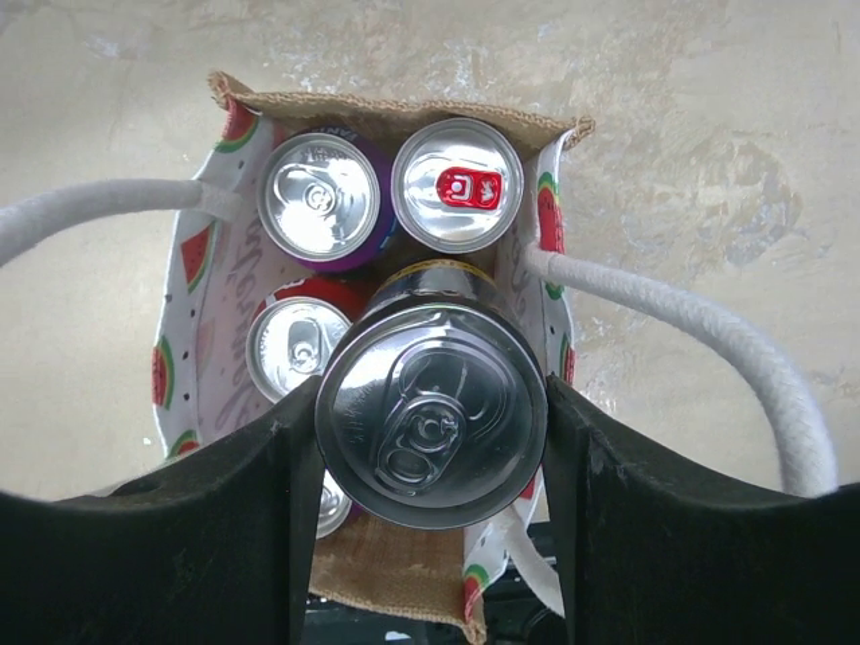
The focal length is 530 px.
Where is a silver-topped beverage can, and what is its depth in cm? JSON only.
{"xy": [458, 184], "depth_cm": 19.9}
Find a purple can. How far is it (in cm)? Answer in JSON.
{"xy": [327, 214], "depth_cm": 22.5}
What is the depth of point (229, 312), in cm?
25.6
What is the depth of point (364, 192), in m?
0.223
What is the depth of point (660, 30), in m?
0.314
